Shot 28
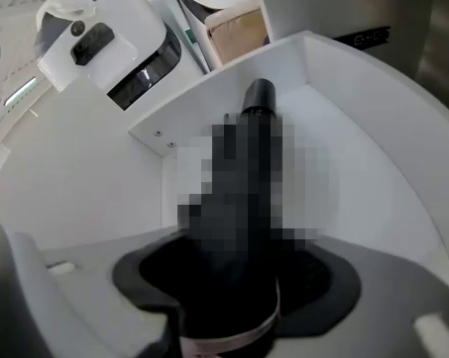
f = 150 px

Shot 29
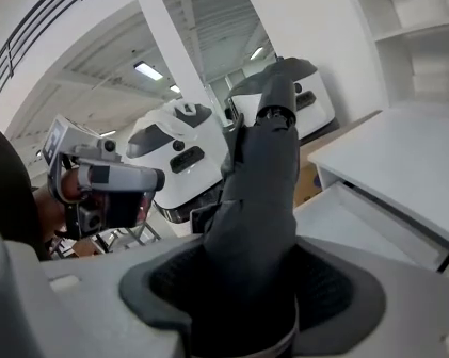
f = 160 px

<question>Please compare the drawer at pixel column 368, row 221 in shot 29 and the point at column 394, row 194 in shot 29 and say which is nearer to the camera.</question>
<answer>the point at column 394, row 194 in shot 29</answer>
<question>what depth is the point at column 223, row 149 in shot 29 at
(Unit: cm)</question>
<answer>about 83.9 cm</answer>
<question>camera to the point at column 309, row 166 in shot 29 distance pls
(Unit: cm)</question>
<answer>about 53.2 cm</answer>
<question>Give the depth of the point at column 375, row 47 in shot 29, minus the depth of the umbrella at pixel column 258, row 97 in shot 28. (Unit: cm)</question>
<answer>13.8 cm</answer>
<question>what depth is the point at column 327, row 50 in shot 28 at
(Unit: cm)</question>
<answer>about 10.8 cm</answer>
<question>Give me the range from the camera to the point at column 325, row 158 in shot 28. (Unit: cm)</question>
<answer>about 15.4 cm</answer>
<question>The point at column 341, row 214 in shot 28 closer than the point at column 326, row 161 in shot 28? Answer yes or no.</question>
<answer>yes</answer>
